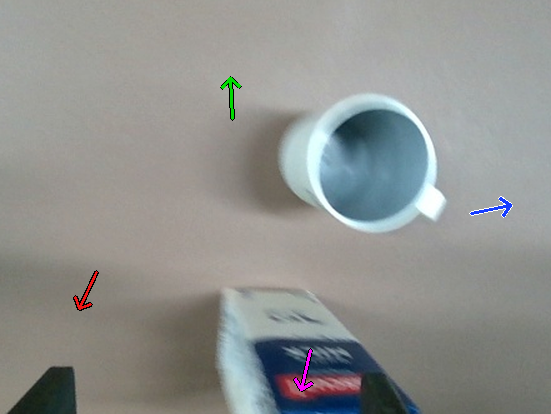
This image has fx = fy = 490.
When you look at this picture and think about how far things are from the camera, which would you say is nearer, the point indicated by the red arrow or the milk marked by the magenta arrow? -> The milk marked by the magenta arrow
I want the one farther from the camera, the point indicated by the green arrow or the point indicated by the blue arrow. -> The point indicated by the blue arrow
